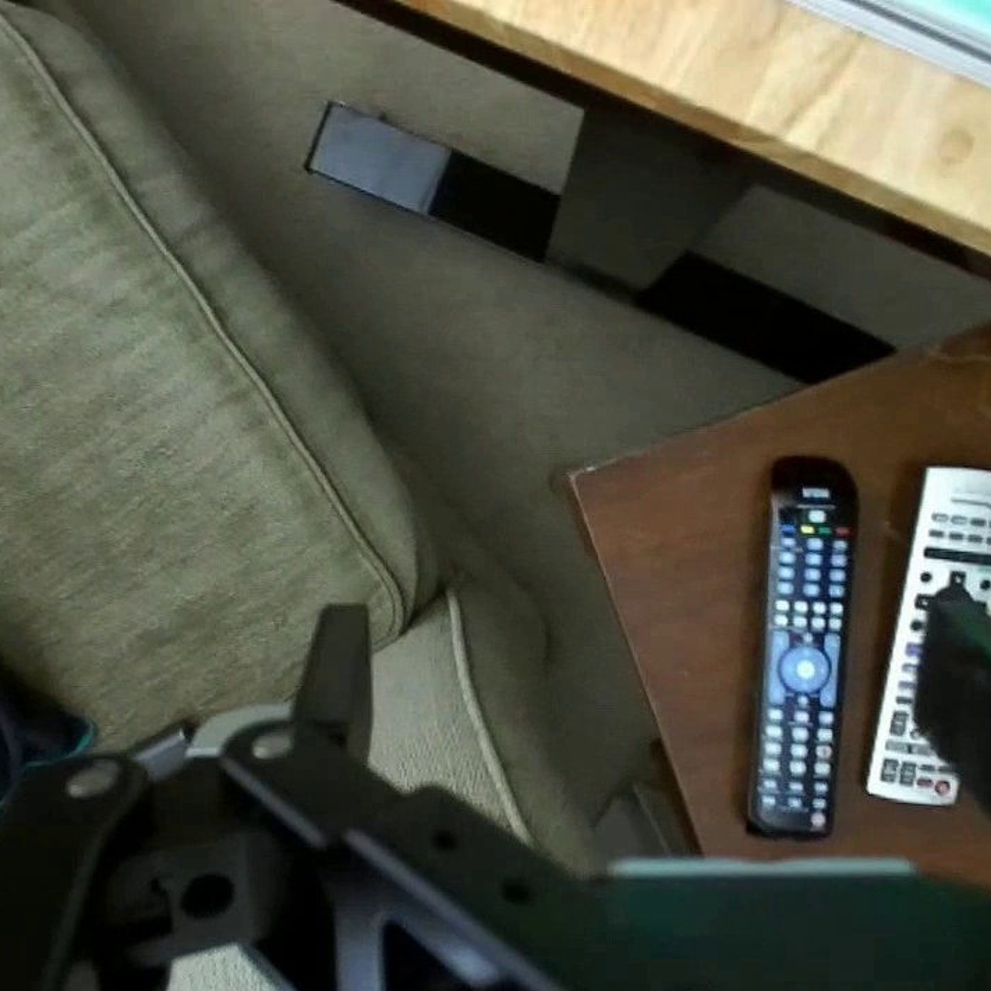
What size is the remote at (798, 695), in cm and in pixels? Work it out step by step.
Physical span ≈ 21.9 cm
Edge pixels: (787, 837), (817, 457)
Apparent span = √((817 - 787)² + (837 - 457)²) = 381 px
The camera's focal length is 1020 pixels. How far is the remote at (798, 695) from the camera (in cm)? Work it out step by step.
Depth = focal length · physical span / apparent span = 1020 · 21.9 / 381 = 58.6 cm
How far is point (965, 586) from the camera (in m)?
0.56
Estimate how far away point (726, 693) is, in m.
0.60
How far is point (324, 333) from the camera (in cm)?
117.7
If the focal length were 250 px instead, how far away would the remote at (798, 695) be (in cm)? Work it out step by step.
Depth = focal length · physical span / apparent span = 250 · 21.9 / 381 = 14.4 cm
